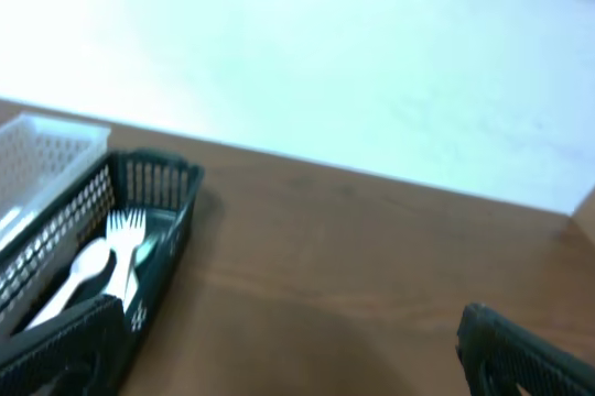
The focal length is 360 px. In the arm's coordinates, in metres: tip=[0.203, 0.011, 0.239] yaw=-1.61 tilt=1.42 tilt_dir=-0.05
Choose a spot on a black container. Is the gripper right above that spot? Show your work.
Black container: at (149, 238)
Going straight down, the gripper lands: below the picture
Offset right in the picture ≈ -0.151 m
Offset up in the picture ≈ 0.283 m
Picture right, in the arm's axes = (cos(yaw), sin(yaw)) = (cos(-1.61), sin(-1.61)) = (-0.039, -0.999)
Picture up, in the arm's axes = (-sin(yaw), cos(yaw)) = (0.999, -0.039)
Move = offset right × picture right + offset up × picture up = -0.151 × (-0.039, -0.999) + 0.283 × (0.999, -0.039) = (0.289, 0.140) m
Goal = tip + move = (0.203, 0.011) + (0.289, 0.140) = (0.492, 0.151) m
Length of the move = √(0.289² + 0.140²) = 0.321 m
Lined up (within 0.02 m)? 0.321 ≥ 0.02, so no
